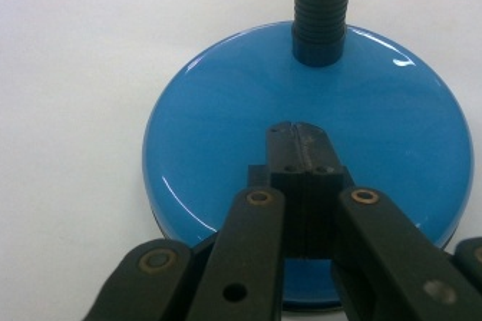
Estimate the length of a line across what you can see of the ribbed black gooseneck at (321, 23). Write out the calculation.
Real size ≈ 2.3 cm
Edges: (293, 23), (344, 24)
Size in the image = sqrt((344 - 293)^2 + (24 - 23)^2) = 51 px
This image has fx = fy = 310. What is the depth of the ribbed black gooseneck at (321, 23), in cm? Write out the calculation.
Distance = focal length * real size / size in the image = 310 * 2.3 / 51 = 14.0 cm
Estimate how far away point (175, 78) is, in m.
0.150
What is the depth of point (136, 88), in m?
0.181
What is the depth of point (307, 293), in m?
0.104
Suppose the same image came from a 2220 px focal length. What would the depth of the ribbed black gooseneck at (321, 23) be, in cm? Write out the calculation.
Distance = focal length * real size / size in the image = 2220 * 2.3 / 51 = 100.1 cm
